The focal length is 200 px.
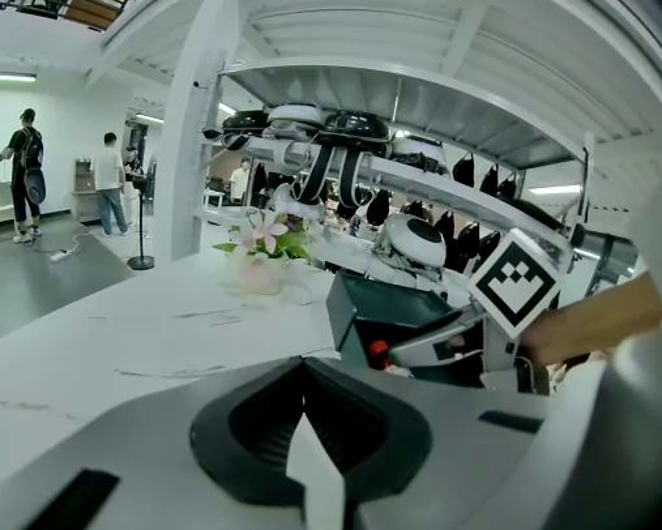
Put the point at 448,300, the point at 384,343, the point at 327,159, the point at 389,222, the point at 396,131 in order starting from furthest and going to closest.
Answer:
the point at 396,131 → the point at 389,222 → the point at 448,300 → the point at 327,159 → the point at 384,343

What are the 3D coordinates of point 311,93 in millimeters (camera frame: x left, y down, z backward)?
(84, -1027, -949)

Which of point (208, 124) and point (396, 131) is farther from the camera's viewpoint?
point (396, 131)

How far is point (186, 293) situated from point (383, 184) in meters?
1.09

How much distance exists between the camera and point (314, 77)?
0.76m

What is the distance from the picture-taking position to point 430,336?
0.21 meters

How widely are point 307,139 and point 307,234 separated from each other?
0.62 metres

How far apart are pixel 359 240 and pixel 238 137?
2.929 feet

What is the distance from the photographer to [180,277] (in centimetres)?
33.6

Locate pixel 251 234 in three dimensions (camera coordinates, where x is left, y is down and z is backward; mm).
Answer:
(131, -51, -307)

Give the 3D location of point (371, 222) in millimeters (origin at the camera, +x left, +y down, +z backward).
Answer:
(-277, -285, -1324)

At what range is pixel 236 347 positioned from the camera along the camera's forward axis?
0.803 ft

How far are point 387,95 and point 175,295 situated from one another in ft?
3.99

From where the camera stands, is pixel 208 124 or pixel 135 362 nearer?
pixel 135 362

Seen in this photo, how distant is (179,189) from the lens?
86.9 cm

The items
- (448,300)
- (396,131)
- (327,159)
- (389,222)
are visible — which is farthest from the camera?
(396,131)

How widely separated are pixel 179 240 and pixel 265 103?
1.20 meters

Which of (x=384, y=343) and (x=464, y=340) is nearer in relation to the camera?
(x=464, y=340)

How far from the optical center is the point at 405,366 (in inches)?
8.80

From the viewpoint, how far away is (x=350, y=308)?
11.63 inches

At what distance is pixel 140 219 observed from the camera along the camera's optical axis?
178.9cm

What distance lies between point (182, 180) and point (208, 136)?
0.963 ft

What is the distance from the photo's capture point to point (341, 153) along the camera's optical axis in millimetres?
711
